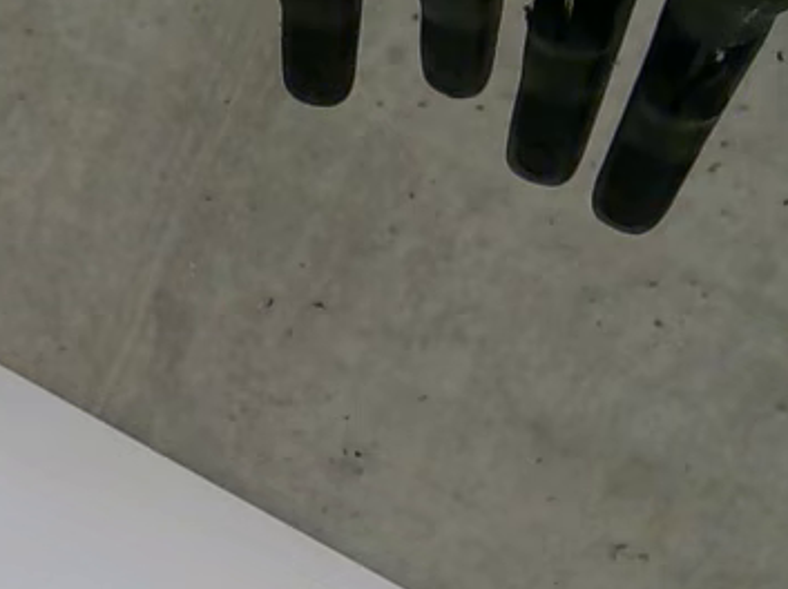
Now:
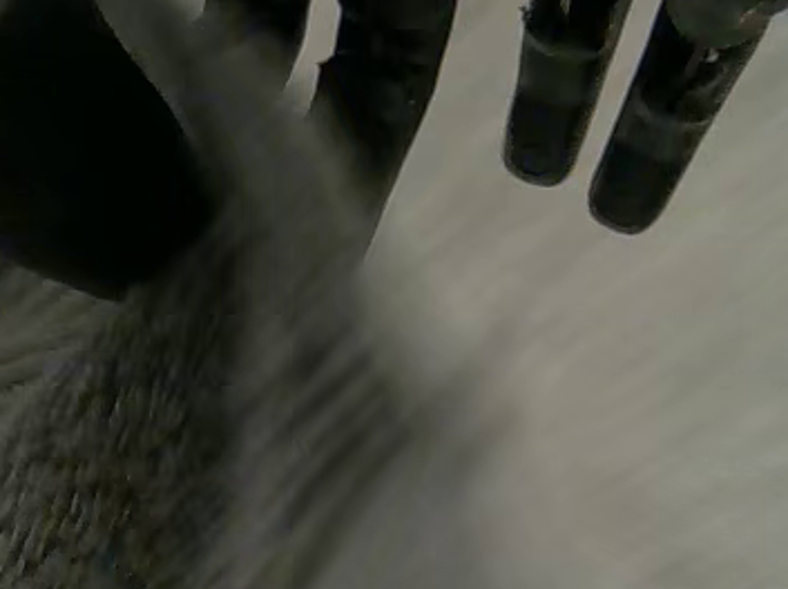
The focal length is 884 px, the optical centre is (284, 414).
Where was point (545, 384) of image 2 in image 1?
[467, 357]
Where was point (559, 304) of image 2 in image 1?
[452, 287]
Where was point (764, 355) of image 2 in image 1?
[630, 267]
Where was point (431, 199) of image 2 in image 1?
[311, 240]
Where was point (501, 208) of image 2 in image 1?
[373, 227]
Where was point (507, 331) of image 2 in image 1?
[418, 325]
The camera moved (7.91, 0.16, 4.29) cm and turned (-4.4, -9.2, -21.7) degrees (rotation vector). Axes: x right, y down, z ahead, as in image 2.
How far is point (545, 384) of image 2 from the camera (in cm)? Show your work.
Match in image 1: (467, 357)
Lens distortion: small
Corrected for the turn = (467, 357) rotated by (4.4, 9.2, 21.7) degrees = (641, 389)
Shift in x = 641 − 545 = 96 px
Pixels from centre = 641 − 284 = 357 px
Depth = (focal length × move right − pixels from centre × move ahead) ÷ shift = (884 × 7.91 − 357 × 4.29) ÷ 96 = (6992.44 − 1531.53) ÷ 96 = 5460.91 ÷ 96 = 56.9 cm
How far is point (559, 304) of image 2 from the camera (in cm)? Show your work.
Match in image 1: (452, 287)
Lens distortion: small
Corrected for the turn = (452, 287) rotated by (4.4, 9.2, 21.7) degrees = (656, 314)
Shift in x = 656 − 559 = 97 px
Pixels from centre = 656 − 284 = 372 px
Depth = (focal length × move right − pixels from centre × move ahead) ÷ shift = (884 × 7.91 − 372 × 4.29) ÷ 97 = (6992.44 − 1595.88) ÷ 97 = 5396.56 ÷ 97 = 55.6 cm
